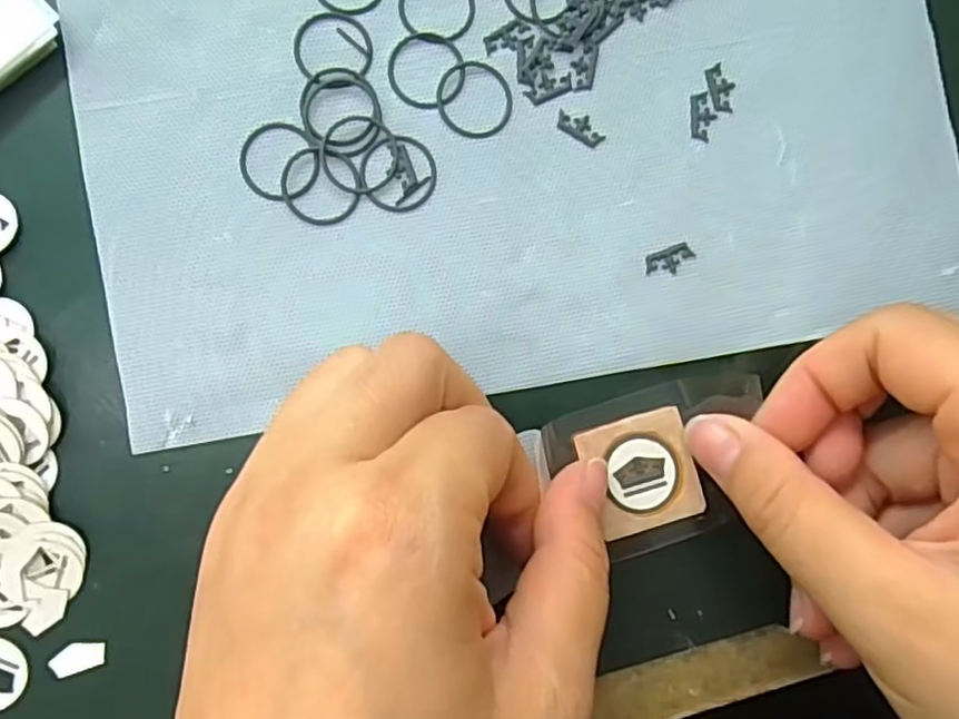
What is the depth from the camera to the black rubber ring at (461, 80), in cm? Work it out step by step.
Edge pixels: (474, 61), (474, 139)
Actual size parallel to the image plane ≈ 2.1 cm
Apparent size = 139 - 61 = 78 px
Focal length ≈ 710 px
Depth = focal length * actual size / apparent size = 710 * 2.1 / 78 = 19.1 cm
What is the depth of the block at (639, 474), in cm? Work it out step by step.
Edge pixels: (622, 419), (656, 528)
Actual size parallel to the image plane ≈ 3.0 cm
Apparent size = sqrt((656 - 622)^2 + (528 - 419)^2) = 114 px
Depth = focal length * actual size / apparent size = 710 * 3.0 / 114 = 18.7 cm
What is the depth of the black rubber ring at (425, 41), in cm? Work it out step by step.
Edge pixels: (425, 32), (425, 109)
Actual size parallel to the image plane ≈ 2.1 cm
Apparent size = 109 - 32 = 77 px
Depth = focal length * actual size / apparent size = 710 * 2.1 / 77 = 19.4 cm
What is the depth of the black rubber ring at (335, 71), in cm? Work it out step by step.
Edge pixels: (333, 6), (333, 89)
Actual size parallel to the image plane ≈ 2.2 cm
Apparent size = 89 - 6 = 83 px
Depth = focal length * actual size / apparent size = 710 * 2.2 / 83 = 18.8 cm
